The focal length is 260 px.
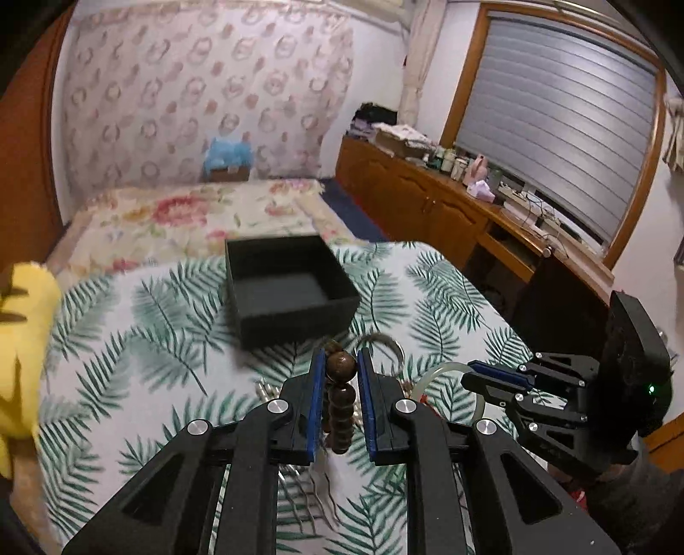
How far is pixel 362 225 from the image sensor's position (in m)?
1.181

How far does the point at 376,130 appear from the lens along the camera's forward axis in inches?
67.30

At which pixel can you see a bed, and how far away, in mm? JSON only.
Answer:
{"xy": [193, 214], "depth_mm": 951}

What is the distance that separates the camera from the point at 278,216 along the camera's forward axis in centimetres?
107.7

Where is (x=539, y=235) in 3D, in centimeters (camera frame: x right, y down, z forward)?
(113.2, -31.5, 116.8)

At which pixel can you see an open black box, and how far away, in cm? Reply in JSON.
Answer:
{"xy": [291, 286], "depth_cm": 34.0}

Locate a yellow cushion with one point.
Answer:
(22, 342)

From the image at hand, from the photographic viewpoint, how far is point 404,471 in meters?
0.195

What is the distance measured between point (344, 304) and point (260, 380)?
11.3 cm

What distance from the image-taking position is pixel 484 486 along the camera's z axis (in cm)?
4.6

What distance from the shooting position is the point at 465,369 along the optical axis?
0.186 meters

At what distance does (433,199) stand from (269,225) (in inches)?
38.99

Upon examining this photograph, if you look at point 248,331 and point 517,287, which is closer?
point 248,331

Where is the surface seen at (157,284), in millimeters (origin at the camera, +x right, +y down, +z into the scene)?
(-239, -8, 282)

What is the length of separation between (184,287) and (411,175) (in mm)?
1599

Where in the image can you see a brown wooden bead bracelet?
(341, 397)

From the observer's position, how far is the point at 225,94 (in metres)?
1.367

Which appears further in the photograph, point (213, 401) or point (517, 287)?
point (517, 287)

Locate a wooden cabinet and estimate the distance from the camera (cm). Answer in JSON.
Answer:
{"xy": [449, 214], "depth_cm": 137.2}

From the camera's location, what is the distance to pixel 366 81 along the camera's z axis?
5.650 feet

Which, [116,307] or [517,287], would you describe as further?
[517,287]

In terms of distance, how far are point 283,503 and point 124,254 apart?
909 millimetres
